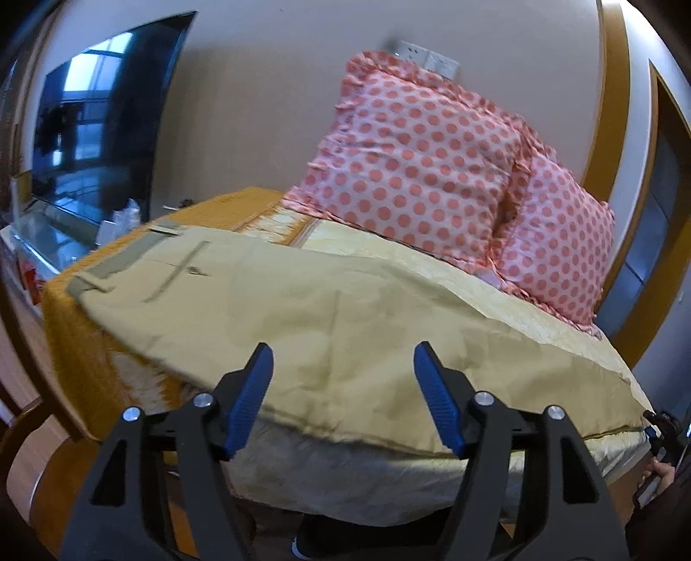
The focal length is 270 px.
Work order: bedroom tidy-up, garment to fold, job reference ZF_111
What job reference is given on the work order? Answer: ZF_111
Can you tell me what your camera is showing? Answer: A pair of khaki pants is spread across a bed with two polka-dot pillows, with a TV on the left and my gripper's fingers at the bottom.
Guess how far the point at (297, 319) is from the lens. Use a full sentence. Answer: The point at (297, 319) lies at roughly 220 millimetres from the camera.
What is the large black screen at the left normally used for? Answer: Watching shows and videos
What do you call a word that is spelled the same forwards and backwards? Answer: It is called a palindrome.
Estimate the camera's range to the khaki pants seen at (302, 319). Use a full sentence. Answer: The khaki pants seen at (302, 319) sits 223 millimetres from the camera.
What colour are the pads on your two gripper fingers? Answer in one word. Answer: Blue
